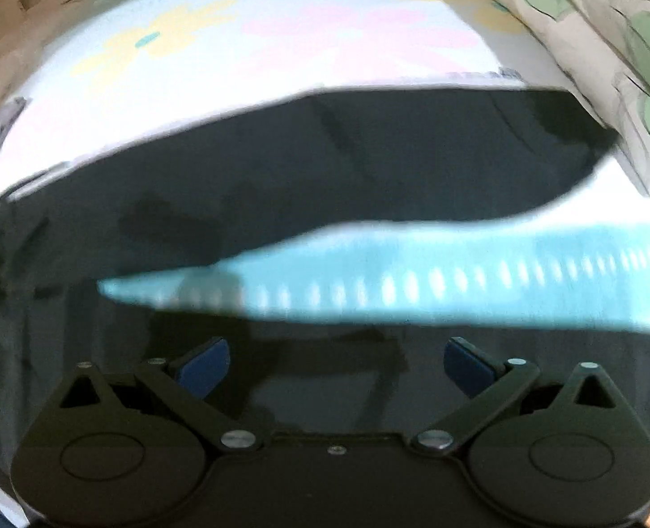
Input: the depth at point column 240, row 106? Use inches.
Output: Point column 240, row 106 sits about 12.3 in away.
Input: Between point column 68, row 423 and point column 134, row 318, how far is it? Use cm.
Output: Roughly 20.9 cm in a straight line.
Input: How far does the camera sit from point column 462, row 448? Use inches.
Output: The depth is 2.1 in.
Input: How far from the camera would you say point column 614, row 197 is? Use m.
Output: 0.226 m.
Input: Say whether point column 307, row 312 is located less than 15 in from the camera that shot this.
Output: yes
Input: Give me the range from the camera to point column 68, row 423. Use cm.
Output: The depth is 5.1 cm.
